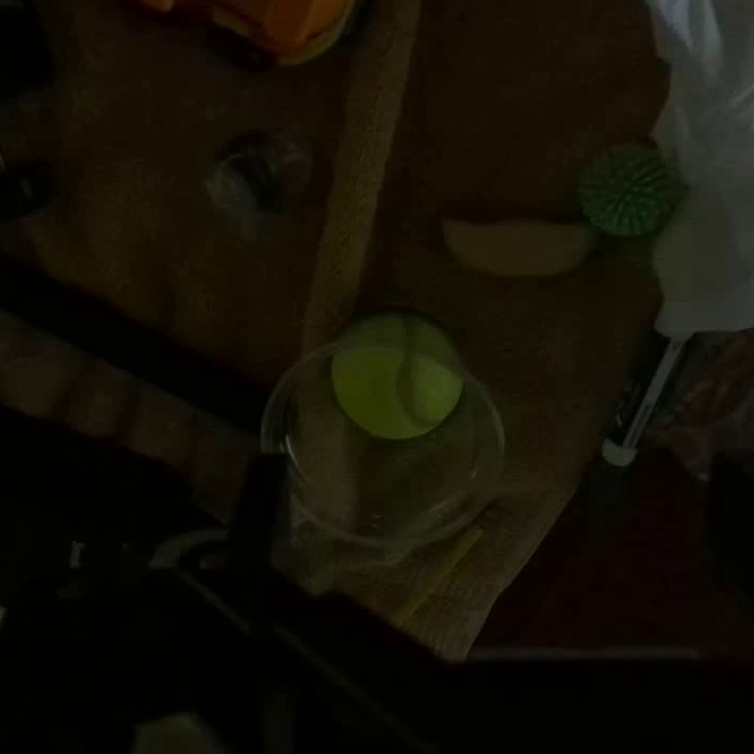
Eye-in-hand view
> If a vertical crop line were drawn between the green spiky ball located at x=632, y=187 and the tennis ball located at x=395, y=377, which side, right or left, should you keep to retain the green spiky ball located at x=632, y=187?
Right
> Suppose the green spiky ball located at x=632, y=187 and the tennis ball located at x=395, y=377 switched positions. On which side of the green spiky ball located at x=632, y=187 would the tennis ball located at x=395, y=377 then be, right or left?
Right
